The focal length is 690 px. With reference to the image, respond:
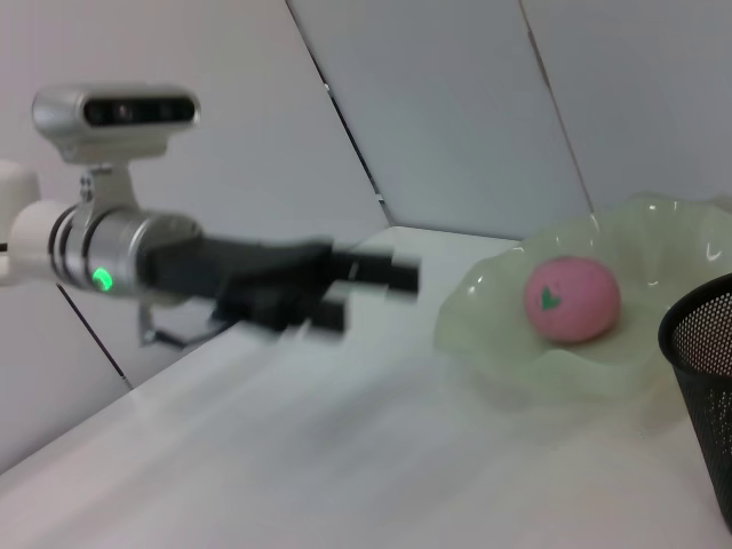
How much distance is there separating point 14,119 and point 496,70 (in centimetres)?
51.7

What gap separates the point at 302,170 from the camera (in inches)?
35.91

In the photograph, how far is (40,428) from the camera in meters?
0.824

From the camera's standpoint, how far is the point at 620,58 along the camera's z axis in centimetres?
49.6

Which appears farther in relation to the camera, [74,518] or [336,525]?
[74,518]

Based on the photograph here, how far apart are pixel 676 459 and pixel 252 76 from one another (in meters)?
0.671

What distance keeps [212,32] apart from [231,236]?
9.66 inches

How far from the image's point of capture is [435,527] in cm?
41.3

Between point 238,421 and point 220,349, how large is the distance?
8.12 inches

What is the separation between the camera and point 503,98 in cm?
62.3

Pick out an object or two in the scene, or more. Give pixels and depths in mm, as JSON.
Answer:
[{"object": "pink peach", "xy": [572, 300], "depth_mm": 482}, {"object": "pale green fruit plate", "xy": [492, 326], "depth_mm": 535}]

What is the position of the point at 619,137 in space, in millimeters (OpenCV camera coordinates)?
(189, -107, 538)

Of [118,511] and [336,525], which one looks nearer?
[336,525]

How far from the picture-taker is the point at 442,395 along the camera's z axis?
53.6 cm

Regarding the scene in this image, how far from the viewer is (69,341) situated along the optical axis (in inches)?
32.42

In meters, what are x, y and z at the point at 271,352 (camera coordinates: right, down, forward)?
(-0.112, 0.084, 0.761)

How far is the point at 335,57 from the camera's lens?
2.747 feet
